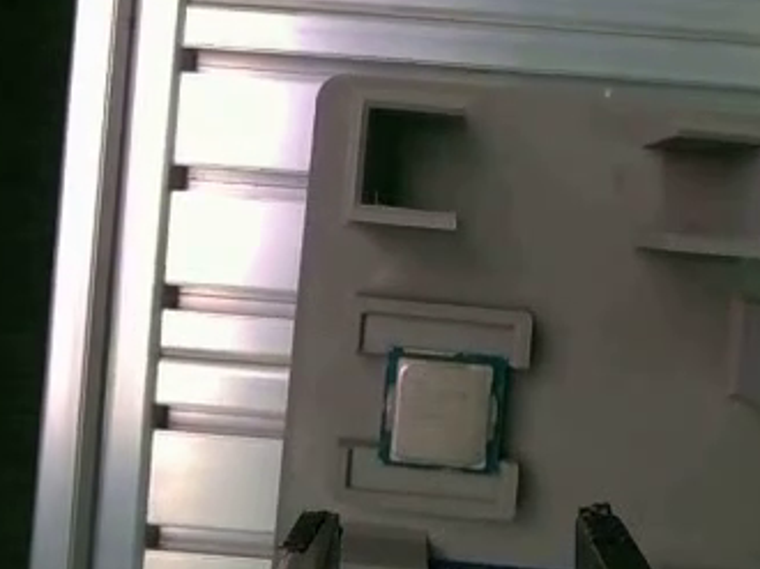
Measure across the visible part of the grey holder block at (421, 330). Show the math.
Real size ≈ 5.4 cm
Edge pixels: (358, 325), (530, 340)
Size in the image = √((530 - 358)² + (340 - 325)²) = 173 px
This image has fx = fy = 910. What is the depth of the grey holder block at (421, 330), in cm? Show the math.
Distance = focal length · real size / size in the image = 910 · 5.4 / 173 = 28.4 cm
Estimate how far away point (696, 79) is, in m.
0.308
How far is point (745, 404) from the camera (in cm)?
29.7
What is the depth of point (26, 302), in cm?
115.7
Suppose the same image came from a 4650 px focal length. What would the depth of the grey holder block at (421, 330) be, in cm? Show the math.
Distance = focal length · real size / size in the image = 4650 · 5.4 / 173 = 145.1 cm
